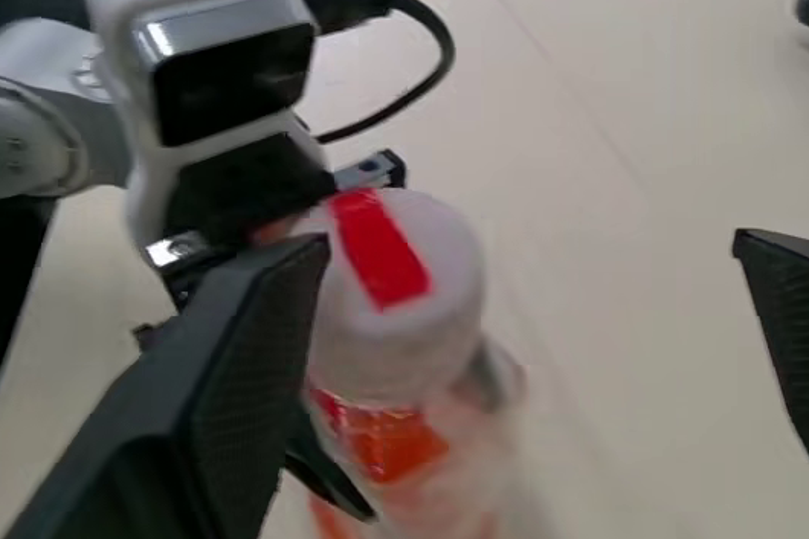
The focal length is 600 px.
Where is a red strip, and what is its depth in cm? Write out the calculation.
Pixel: (391, 271)
Edge pixels: (351, 263), (400, 232)
Size in pixels = √((400 − 351)² + (263 − 232)²) = 58 px
True size ≈ 1.3 cm
Depth = focal length × true size / size in pixels = 600 × 1.3 / 58 = 13.4 cm
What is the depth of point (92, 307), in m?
0.32
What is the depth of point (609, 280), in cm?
34.8
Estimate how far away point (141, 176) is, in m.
0.17
